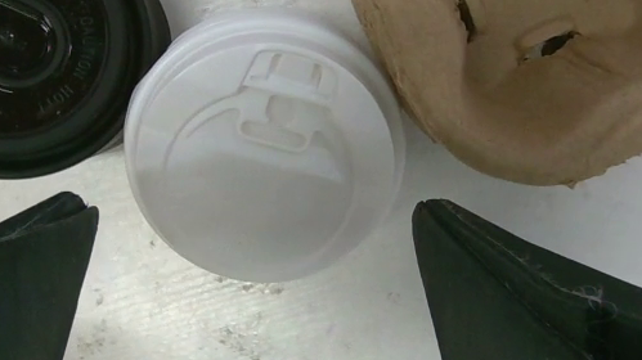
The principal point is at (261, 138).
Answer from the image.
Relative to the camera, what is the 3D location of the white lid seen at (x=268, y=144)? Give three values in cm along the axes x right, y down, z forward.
(0.2, 0.2, 16.9)
